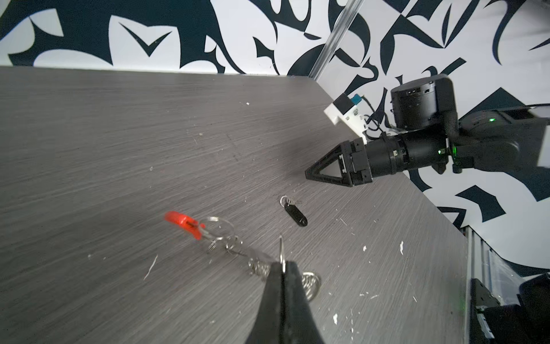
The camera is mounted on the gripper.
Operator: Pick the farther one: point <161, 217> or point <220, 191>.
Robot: point <220, 191>
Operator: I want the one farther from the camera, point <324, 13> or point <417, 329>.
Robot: point <324, 13>
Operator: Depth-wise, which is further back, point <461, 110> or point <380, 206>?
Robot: point <461, 110>
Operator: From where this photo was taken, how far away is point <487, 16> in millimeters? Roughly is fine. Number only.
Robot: 474
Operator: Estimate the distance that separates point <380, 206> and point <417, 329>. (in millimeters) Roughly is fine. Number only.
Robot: 219
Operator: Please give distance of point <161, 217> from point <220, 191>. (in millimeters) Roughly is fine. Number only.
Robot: 84
